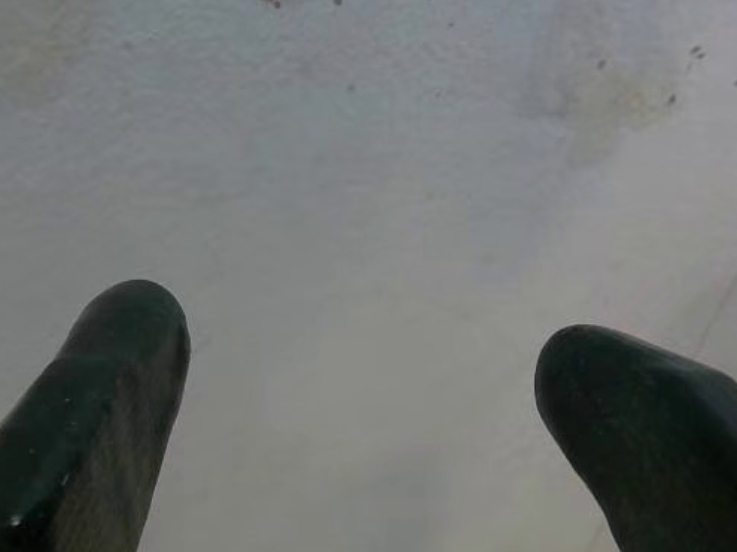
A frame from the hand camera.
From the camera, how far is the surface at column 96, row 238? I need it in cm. 23.2
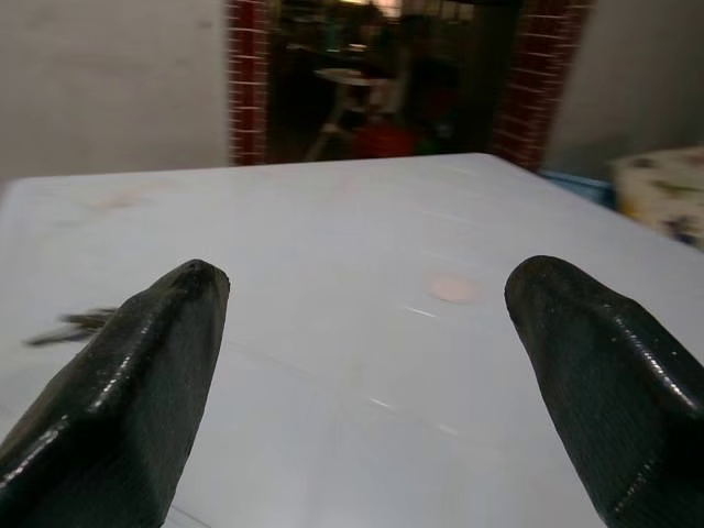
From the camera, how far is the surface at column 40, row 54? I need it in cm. 85.0
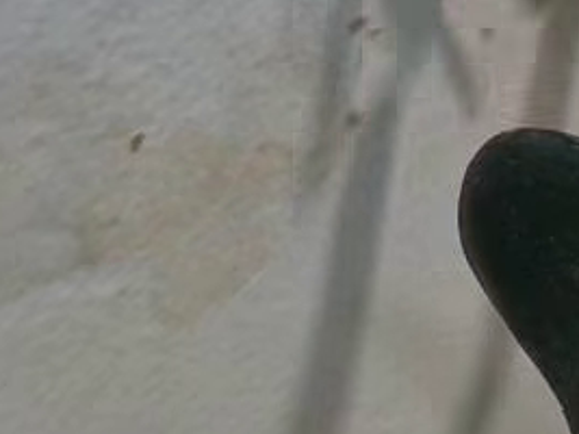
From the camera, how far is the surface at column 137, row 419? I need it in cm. 23.6
